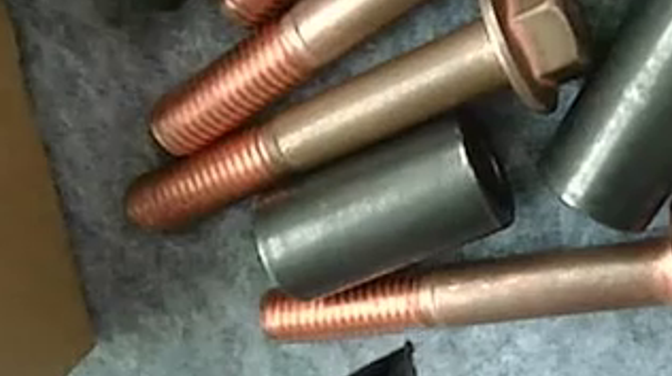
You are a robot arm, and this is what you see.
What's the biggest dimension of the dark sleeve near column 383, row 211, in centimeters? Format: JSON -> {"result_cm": 3.7}
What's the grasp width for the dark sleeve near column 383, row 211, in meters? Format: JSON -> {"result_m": 0.017}
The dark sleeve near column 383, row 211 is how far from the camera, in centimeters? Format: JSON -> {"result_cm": 13.2}
